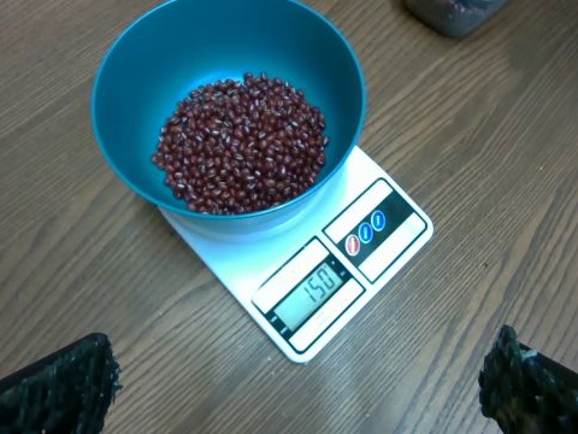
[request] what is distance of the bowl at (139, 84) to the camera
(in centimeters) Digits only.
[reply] 27.6
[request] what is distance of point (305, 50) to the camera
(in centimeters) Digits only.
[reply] 28.8
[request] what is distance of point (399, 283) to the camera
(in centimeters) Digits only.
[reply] 30.5
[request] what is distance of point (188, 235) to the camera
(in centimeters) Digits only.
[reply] 29.7
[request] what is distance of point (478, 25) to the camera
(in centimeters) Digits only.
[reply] 37.4
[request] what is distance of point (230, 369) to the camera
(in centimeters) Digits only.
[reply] 28.5
